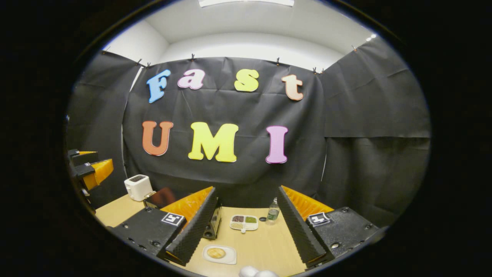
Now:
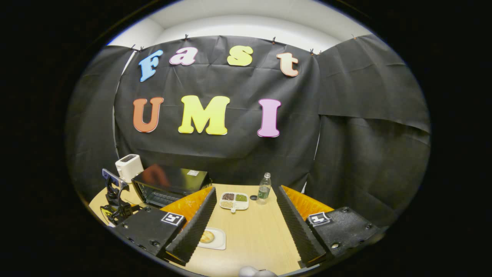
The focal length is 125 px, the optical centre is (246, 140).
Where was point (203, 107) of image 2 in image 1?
[213, 135]
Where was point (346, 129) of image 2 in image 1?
[352, 150]
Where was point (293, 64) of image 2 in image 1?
[298, 86]
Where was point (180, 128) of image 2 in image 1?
[190, 154]
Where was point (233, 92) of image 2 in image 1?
[241, 120]
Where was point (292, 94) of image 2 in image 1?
[298, 119]
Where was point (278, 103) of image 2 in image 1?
[285, 129]
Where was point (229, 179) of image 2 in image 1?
[239, 204]
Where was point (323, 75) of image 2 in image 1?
[326, 95]
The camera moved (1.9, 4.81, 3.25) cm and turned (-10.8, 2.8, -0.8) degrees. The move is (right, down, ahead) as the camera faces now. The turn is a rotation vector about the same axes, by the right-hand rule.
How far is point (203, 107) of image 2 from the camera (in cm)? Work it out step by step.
Match in image 1: (213, 135)
Lens distortion: too large to triangulate
Depth ≈ 83.2 cm
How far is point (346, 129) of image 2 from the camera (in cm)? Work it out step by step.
Match in image 1: (352, 150)
Lens distortion: too large to triangulate
Depth ≈ 62.8 cm
